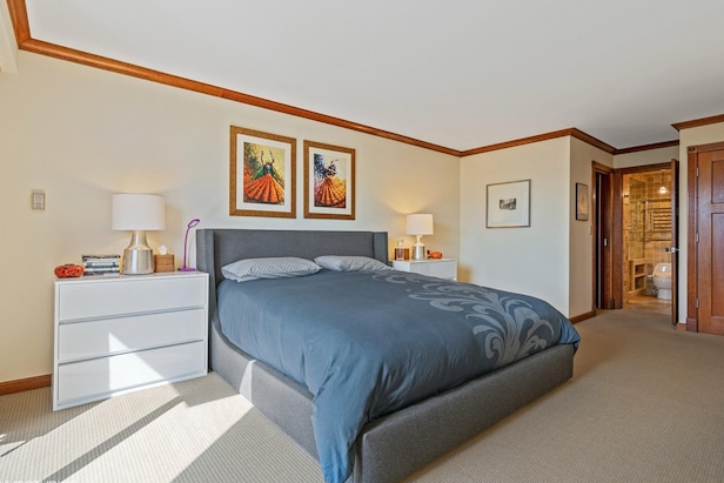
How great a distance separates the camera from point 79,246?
267cm

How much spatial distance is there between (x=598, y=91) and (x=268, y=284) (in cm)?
322

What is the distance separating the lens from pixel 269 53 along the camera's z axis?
8.61ft

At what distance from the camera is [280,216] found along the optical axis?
12.3ft

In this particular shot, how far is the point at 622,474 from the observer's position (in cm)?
167

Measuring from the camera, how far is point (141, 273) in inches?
104

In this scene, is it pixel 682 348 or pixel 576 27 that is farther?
pixel 682 348

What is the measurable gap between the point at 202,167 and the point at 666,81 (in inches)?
154

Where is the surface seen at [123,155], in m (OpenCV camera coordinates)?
(-1.80, -0.65, 2.84)

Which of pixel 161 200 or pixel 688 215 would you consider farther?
pixel 688 215

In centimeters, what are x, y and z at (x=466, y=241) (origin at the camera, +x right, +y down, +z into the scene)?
(154, 0, 559)

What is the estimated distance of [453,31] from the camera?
234 cm

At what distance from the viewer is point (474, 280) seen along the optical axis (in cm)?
548

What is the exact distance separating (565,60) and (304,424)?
2.92 meters

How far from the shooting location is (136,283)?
98.4 inches

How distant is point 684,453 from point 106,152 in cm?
395

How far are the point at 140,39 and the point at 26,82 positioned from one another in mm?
826

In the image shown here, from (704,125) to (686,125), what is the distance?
5.7 inches

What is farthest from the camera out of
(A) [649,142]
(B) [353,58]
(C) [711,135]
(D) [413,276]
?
(A) [649,142]

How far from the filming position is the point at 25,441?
1878 mm

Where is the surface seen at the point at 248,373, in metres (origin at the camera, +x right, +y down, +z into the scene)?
(-0.69, 0.80, 2.27)

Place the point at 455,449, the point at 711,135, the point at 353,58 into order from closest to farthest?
the point at 455,449 → the point at 353,58 → the point at 711,135

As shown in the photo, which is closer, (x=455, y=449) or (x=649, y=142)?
(x=455, y=449)
